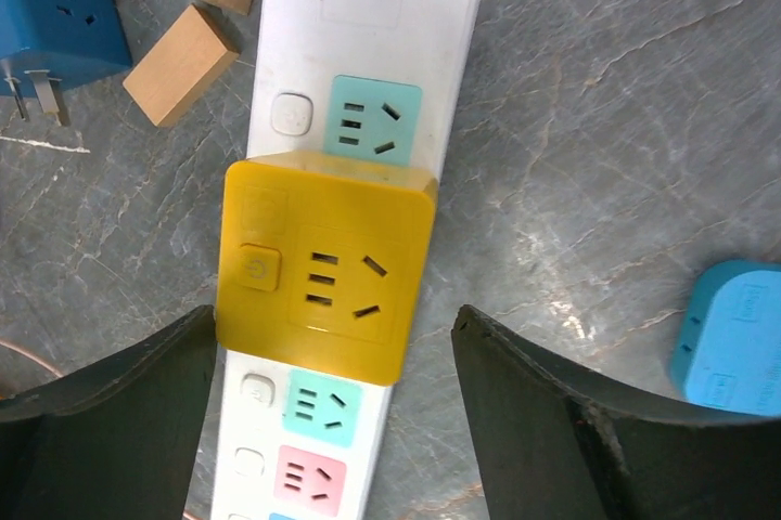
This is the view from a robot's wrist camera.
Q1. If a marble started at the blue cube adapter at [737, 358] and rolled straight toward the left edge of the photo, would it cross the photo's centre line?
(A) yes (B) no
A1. A

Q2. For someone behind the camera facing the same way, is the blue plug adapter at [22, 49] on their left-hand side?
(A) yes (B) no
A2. A

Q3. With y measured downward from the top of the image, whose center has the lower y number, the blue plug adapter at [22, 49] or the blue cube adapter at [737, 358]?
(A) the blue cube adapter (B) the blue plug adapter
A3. B

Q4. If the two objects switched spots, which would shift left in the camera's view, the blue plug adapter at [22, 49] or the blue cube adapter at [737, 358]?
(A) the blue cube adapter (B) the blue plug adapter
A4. A

